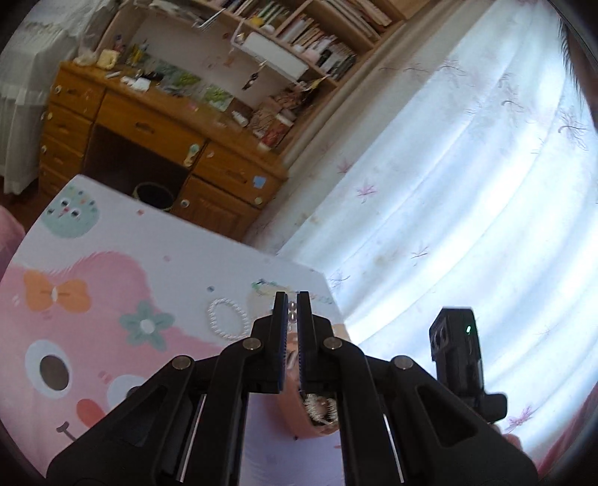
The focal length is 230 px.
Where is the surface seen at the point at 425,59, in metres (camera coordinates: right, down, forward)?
(0.443, -0.588, 0.504)

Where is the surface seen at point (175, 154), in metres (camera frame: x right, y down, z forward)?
(-0.446, -0.302, 0.755)

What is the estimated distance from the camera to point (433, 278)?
451 millimetres

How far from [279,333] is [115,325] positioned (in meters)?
0.26

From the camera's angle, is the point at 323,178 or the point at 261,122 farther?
the point at 261,122

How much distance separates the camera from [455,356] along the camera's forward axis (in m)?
0.13

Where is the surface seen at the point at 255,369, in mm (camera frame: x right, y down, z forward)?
(-12, 44, 65)

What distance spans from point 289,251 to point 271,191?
336 mm

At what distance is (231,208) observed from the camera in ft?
3.09

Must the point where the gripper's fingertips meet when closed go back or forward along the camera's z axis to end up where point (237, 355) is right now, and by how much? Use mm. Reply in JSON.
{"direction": "back", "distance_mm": 64}

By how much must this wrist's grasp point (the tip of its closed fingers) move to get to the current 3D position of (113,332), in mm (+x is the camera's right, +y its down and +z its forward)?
(-221, 85, 68)

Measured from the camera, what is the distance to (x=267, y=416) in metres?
0.25

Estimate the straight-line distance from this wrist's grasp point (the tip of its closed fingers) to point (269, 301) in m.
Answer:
0.32

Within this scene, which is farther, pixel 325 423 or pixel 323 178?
pixel 323 178

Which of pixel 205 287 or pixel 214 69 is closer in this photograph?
pixel 205 287

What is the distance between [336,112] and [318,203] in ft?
1.51

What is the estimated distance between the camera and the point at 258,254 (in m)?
0.53

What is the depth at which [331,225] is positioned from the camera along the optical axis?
2.116 feet

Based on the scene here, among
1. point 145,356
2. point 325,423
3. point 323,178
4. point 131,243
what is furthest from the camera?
point 323,178

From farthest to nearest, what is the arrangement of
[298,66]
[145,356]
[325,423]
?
[298,66]
[325,423]
[145,356]

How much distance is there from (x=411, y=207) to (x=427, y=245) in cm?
9.6

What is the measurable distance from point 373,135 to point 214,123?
64.7 cm

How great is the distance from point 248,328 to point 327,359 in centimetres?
31.8

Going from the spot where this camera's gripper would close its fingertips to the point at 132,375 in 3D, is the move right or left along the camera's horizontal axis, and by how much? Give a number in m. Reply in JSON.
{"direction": "left", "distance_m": 0.186}

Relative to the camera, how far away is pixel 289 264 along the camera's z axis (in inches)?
23.18

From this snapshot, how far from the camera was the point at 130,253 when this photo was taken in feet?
0.98

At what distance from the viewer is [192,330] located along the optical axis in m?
0.29
